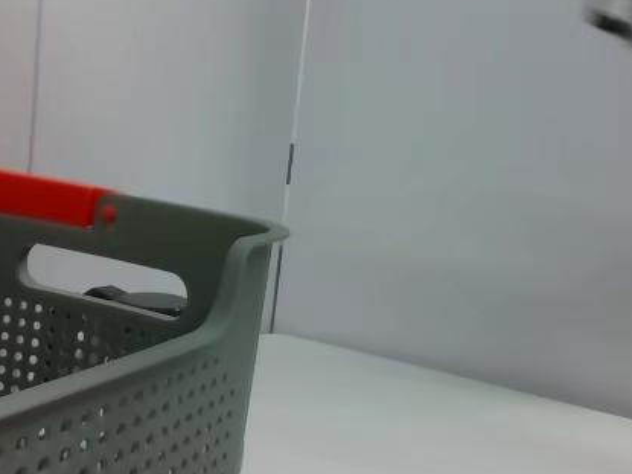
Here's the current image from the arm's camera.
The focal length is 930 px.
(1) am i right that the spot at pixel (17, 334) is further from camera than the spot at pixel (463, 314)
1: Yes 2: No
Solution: 2: No
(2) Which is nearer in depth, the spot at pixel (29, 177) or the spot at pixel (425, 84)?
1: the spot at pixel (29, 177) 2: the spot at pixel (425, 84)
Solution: 1: the spot at pixel (29, 177)
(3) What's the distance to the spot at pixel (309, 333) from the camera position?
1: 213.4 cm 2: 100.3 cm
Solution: 2: 100.3 cm
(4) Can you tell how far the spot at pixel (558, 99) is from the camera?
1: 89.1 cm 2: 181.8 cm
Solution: 1: 89.1 cm
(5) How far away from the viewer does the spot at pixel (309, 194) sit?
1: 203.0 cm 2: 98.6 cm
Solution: 2: 98.6 cm
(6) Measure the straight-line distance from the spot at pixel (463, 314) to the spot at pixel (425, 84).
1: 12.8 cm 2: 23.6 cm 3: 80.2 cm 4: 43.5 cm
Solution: 2: 23.6 cm
